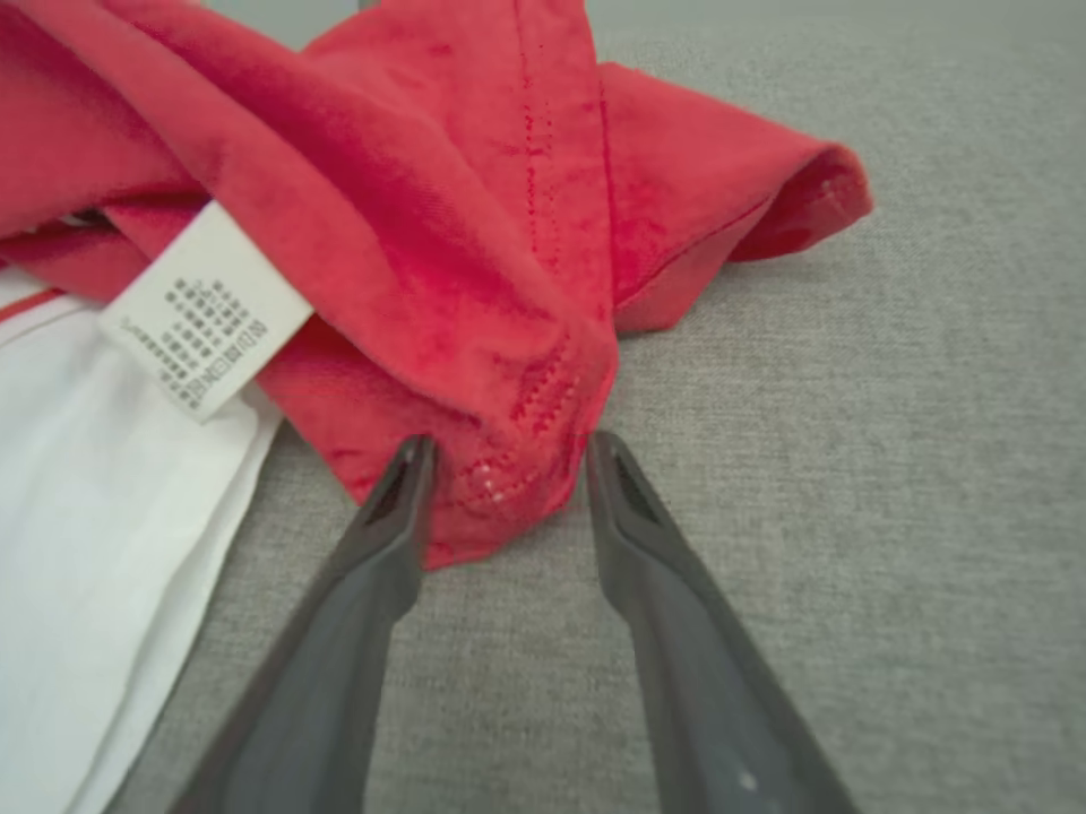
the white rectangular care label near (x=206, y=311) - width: 0.03 m.
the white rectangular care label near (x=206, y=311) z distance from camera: 0.10 m.
